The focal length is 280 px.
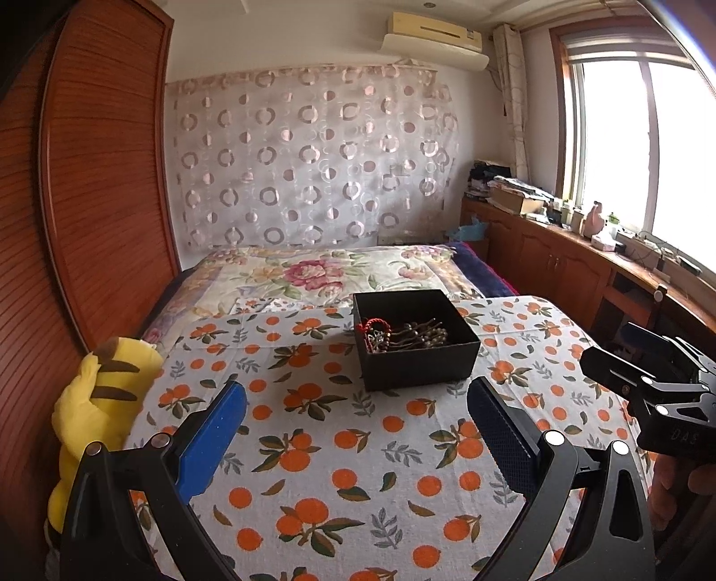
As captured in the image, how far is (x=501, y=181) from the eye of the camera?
1.620 metres

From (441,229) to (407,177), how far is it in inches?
21.27

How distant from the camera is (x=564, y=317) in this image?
0.416 m

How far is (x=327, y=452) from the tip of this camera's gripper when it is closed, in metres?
0.141

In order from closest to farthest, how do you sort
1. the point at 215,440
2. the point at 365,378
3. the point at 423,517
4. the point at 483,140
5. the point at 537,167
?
the point at 215,440 < the point at 423,517 < the point at 365,378 < the point at 537,167 < the point at 483,140

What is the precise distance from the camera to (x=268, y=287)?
1098 mm

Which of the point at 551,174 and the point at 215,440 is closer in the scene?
the point at 215,440

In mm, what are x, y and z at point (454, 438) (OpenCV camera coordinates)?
(94, 131, 234)

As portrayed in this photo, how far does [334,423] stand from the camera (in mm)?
255

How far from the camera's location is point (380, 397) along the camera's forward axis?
0.286 m

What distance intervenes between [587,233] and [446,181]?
123.5 centimetres

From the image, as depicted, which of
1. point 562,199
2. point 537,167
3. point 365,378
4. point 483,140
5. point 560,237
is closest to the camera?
point 365,378

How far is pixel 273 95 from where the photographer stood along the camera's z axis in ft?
5.022

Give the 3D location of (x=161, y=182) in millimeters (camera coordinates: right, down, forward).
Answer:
(-889, -553, 920)

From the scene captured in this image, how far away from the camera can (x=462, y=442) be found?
229mm

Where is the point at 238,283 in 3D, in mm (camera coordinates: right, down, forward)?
(-511, -91, 1099)

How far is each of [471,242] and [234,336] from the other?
1.863 m

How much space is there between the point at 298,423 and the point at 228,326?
0.726ft

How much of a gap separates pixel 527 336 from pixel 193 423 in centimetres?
44.1

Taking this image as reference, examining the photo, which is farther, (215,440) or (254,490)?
(254,490)

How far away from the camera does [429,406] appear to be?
0.894 ft

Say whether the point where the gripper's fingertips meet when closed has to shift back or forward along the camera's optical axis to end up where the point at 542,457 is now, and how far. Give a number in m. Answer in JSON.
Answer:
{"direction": "back", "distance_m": 0.075}

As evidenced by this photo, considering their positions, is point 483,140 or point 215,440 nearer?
point 215,440

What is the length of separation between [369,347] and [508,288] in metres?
1.023

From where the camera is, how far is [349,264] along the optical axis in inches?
50.90

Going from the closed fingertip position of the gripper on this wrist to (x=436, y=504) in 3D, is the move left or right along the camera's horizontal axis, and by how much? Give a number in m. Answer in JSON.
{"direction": "right", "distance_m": 0.065}

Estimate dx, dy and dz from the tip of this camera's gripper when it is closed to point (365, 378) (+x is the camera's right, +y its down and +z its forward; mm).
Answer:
(8, 45, 159)
